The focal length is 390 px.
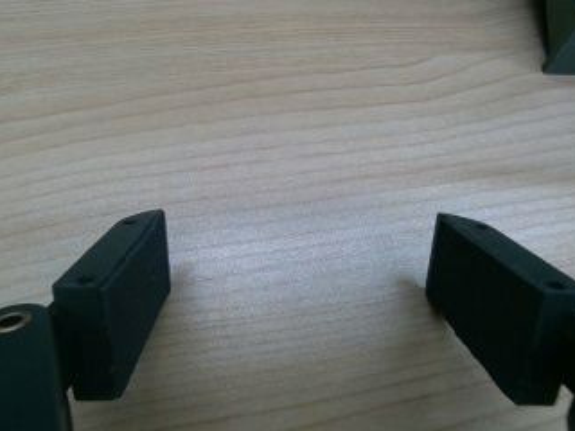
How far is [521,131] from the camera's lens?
14.4 cm

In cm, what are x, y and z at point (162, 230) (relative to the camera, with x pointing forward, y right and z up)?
(8.4, -2.8, -0.3)

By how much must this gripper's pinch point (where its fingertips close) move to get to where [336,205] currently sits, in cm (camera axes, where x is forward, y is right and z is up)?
(1.2, 1.3, 1.1)

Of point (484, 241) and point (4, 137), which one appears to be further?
point (4, 137)

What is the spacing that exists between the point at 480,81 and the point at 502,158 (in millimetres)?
36

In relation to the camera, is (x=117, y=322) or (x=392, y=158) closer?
(x=117, y=322)

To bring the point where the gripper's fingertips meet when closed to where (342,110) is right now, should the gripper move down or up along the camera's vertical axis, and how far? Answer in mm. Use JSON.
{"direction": "up", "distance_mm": 46}

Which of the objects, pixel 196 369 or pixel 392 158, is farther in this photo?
pixel 392 158

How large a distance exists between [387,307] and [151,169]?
8.6 cm

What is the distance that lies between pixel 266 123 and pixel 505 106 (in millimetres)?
89

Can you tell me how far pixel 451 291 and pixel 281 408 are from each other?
50 mm

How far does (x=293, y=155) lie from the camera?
13.4 centimetres

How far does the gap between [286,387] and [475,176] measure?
0.091m

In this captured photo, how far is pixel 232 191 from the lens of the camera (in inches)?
4.96

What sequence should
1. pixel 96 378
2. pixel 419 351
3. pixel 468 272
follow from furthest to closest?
pixel 419 351 → pixel 468 272 → pixel 96 378

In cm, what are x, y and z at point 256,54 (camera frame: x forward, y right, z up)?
(15.6, -1.3, 6.5)

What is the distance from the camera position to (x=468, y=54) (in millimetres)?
162

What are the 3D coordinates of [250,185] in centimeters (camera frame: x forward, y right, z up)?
(12.7, -1.2, 1.0)

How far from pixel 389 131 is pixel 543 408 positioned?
91 mm

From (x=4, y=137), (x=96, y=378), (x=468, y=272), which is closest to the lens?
(x=96, y=378)

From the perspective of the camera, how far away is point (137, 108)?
0.140 m

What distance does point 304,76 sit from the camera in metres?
0.152

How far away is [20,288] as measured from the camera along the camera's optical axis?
0.107 metres

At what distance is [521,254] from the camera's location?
77mm

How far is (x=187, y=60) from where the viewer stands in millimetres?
153

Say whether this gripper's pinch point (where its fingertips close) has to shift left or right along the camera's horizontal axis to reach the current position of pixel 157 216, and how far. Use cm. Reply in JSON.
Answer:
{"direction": "left", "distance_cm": 3.1}

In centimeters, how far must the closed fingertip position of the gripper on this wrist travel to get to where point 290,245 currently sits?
0.5
